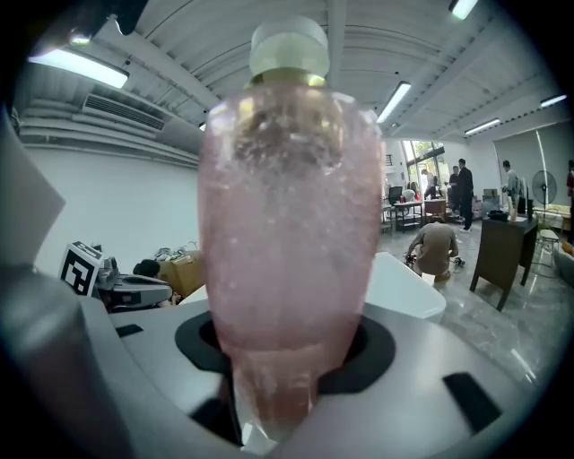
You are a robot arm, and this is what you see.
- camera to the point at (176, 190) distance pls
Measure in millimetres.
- 2544 mm
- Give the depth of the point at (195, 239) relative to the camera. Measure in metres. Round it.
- 2.96 m
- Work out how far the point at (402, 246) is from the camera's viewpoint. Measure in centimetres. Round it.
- 232 cm
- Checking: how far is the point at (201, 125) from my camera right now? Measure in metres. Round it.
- 1.62 m
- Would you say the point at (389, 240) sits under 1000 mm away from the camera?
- no
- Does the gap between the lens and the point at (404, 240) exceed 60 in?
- yes
